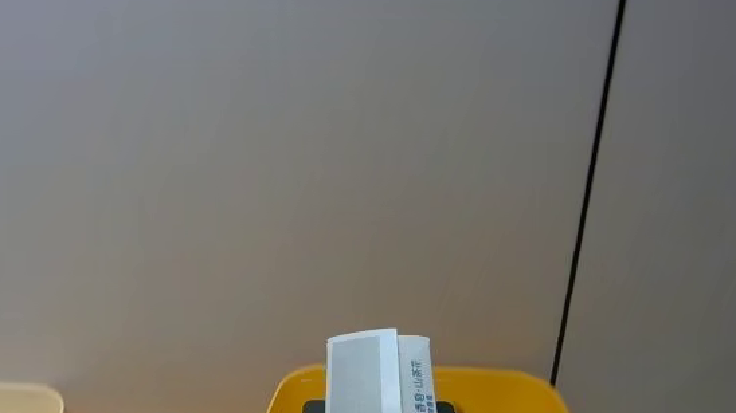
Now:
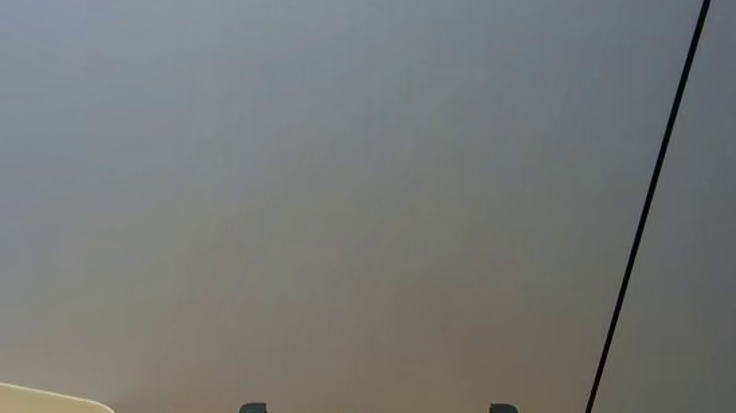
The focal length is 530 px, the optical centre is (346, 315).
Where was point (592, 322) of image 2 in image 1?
[557, 223]
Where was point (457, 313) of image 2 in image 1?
[405, 234]
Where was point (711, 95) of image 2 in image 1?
out of view
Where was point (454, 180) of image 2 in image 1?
[378, 77]
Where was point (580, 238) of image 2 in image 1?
[533, 126]
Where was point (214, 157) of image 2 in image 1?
[94, 90]
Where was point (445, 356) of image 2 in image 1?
[399, 283]
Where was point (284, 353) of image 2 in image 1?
[223, 305]
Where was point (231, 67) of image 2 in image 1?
out of view
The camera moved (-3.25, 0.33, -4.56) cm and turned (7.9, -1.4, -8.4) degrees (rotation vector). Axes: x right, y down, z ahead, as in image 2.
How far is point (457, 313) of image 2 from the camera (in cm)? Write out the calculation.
Same point in image 1: (405, 234)
Lens distortion: small
Corrected for the turn = (405, 234) rotated by (-7.9, 1.4, 8.4) degrees = (423, 318)
Disparity in x = 423 − 457 = -34 px
Pixels from centre = 423 − 346 = 77 px
Depth = (focal length × move right − pixels from centre × move ahead) ÷ disparity = (530 × (-3.25) − 77 × (-4.56)) ÷ (-34) = (-1722.5 − (-351.12)) ÷ (-34) = -1371.38 ÷ (-34) = 40.3 cm
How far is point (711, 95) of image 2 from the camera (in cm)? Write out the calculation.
Same point in image 1: out of view, so can't triangulate
Depth ≈ 33.0 cm
